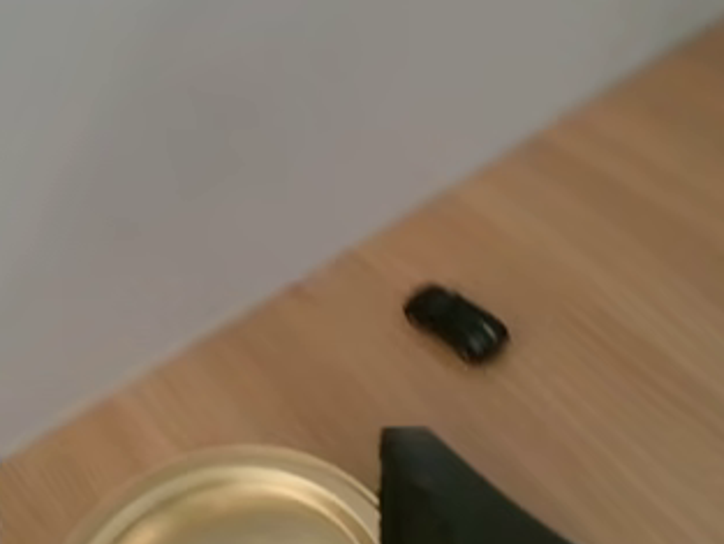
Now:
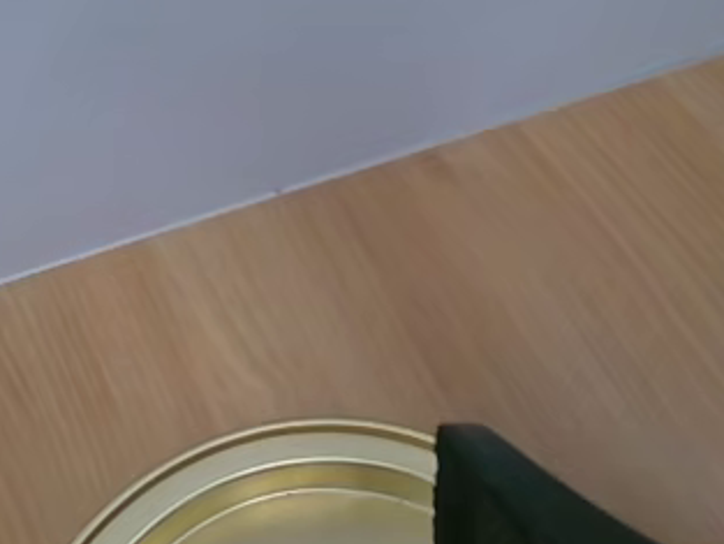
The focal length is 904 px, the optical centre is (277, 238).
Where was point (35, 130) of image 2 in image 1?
[9, 335]
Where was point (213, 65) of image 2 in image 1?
[112, 266]
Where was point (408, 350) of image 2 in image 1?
[292, 421]
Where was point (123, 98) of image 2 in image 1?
[60, 301]
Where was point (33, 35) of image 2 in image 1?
out of view
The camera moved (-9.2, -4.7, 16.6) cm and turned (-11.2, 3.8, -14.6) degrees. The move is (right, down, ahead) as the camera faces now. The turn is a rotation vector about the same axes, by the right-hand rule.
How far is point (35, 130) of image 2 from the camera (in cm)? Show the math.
In image 1: (9, 335)
Lens distortion: small
Without the rotation = (9, 335) rotated by (11.2, -3.8, 14.6) degrees = (-53, 79)
Shift in x = -53 − 35 = -88 px
Pixels from centre = -53 − 277 = -330 px
Depth = (focal length × move right − pixels from centre × move ahead) / shift = (904 × (-9.2) − (-330) × 16.6) / (-88) = (-8316.8 − (-5478)) / (-88) = -2838.8 / (-88) = 32.3 cm
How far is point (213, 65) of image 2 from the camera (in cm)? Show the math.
In image 1: (112, 266)
Lens distortion: small
Without the rotation = (112, 266) rotated by (11.2, -3.8, 14.6) degrees = (67, 37)
Shift in x = 67 − 213 = -146 px
Pixels from centre = 67 − 277 = -210 px
Depth = (focal length × move right − pixels from centre × move ahead) / shift = (904 × (-9.2) − (-210) × 16.6) / (-146) = (-8316.8 − (-3486)) / (-146) = -4830.8 / (-146) = 33.1 cm
